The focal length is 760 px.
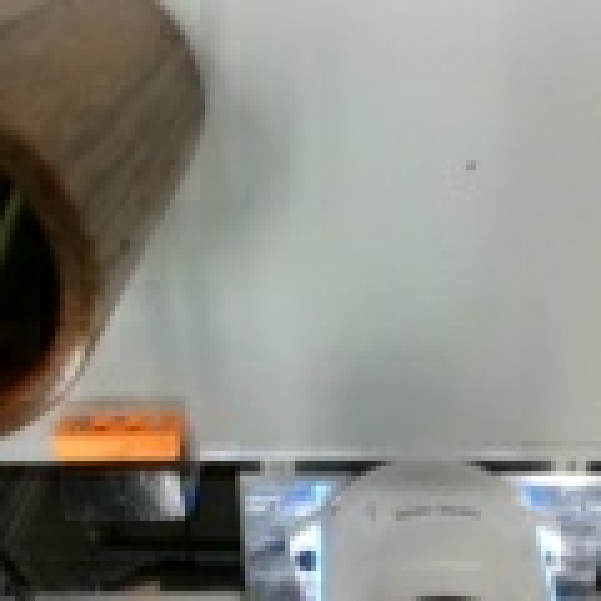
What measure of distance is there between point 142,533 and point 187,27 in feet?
4.60

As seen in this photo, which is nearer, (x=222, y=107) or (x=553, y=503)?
(x=222, y=107)

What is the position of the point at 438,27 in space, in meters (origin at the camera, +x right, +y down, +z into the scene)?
(0.040, -0.106, 0.272)

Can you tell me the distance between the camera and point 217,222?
0.31 meters

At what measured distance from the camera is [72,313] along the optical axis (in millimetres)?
161

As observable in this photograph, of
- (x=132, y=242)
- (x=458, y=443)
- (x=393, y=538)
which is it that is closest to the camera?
(x=132, y=242)

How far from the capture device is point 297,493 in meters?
0.52

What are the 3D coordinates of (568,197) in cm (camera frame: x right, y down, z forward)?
(9.6, -5.0, 30.1)

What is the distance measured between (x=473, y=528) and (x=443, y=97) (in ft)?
0.90

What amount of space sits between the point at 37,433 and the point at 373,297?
17.6 cm

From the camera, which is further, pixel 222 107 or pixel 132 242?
pixel 222 107

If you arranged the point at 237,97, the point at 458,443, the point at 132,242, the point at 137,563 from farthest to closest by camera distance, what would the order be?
1. the point at 137,563
2. the point at 458,443
3. the point at 237,97
4. the point at 132,242

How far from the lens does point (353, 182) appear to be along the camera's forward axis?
30.1 cm

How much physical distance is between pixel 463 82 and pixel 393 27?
33mm

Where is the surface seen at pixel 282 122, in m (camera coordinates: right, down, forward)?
(-0.016, -0.077, 0.291)

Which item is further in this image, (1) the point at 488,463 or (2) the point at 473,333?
(1) the point at 488,463

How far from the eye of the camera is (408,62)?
10.97 inches

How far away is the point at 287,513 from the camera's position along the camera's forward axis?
52.5 cm

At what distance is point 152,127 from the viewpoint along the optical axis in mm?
212

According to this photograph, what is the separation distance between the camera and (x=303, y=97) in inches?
11.25

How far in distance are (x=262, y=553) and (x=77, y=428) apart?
0.751 feet

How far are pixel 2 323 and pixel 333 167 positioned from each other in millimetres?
140

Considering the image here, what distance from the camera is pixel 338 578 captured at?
46.8 cm
